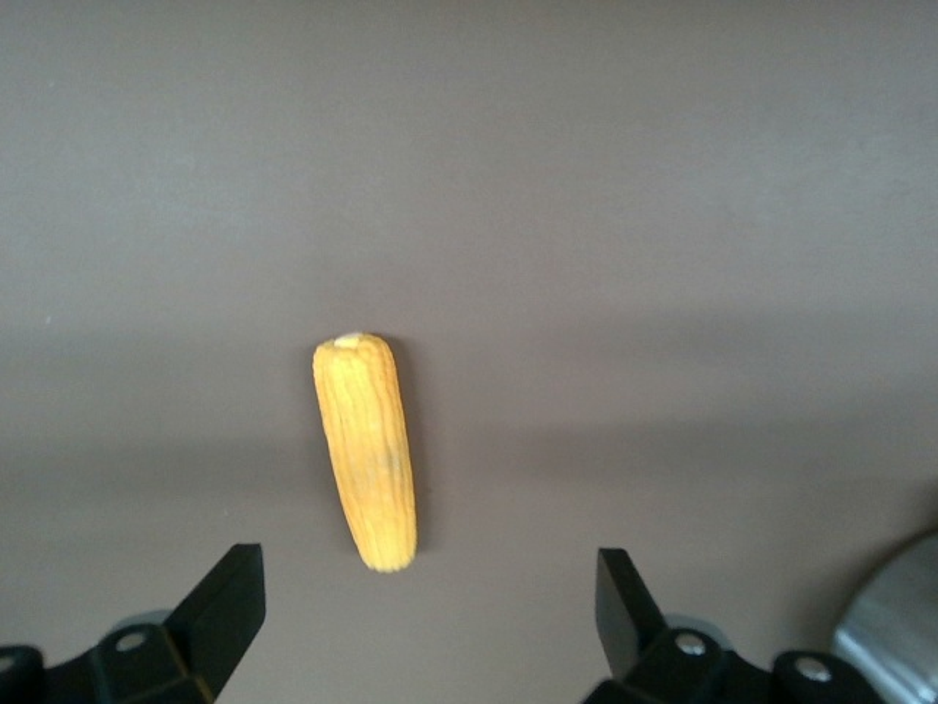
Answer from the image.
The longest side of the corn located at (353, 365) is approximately 0.158 m.
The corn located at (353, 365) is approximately 0.047 m in width.
